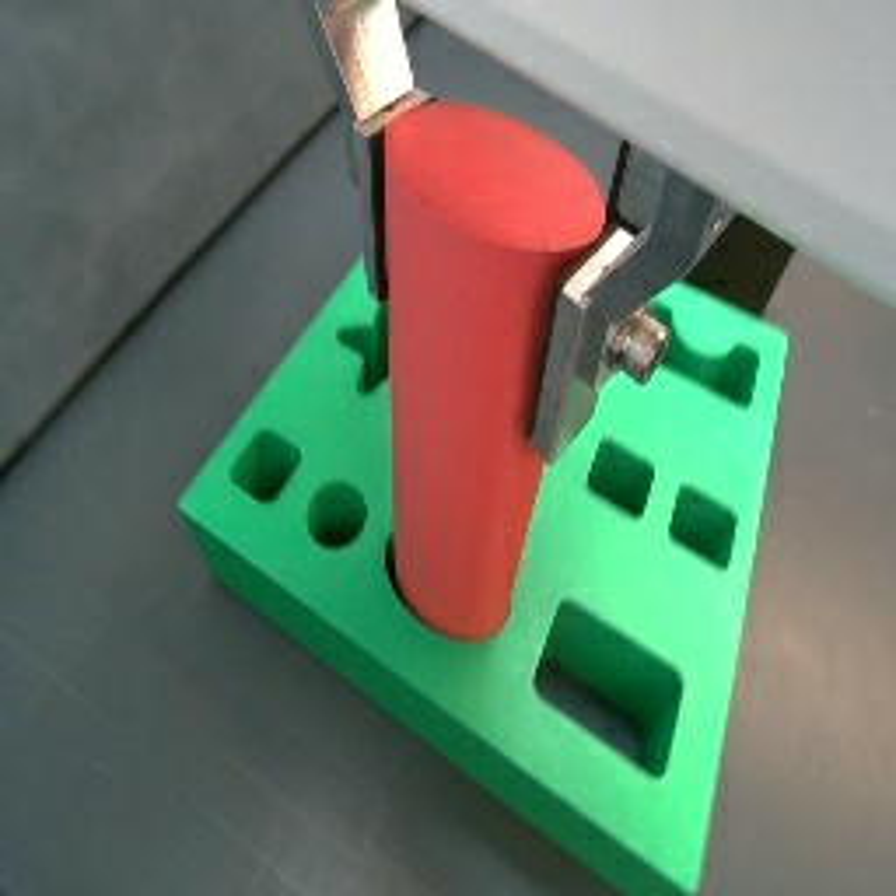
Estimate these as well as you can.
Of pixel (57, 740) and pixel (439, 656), pixel (57, 740) is lower.
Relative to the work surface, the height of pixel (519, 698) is 5 centimeters.
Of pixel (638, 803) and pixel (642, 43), pixel (642, 43) is higher.
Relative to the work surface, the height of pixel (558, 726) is 5 centimeters.
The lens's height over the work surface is 25 centimeters.
